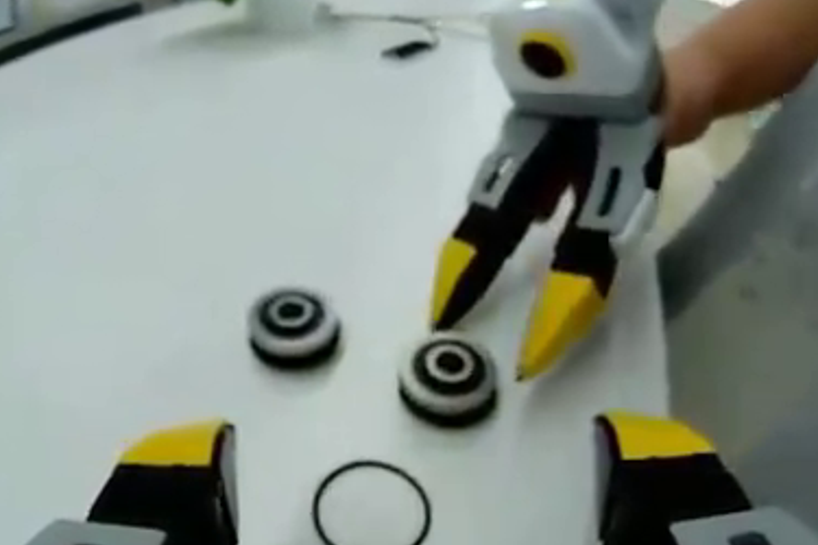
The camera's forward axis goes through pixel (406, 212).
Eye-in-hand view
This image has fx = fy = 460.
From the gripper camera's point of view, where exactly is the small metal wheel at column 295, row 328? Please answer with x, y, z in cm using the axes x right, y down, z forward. [-5.2, 5.2, 19.9]
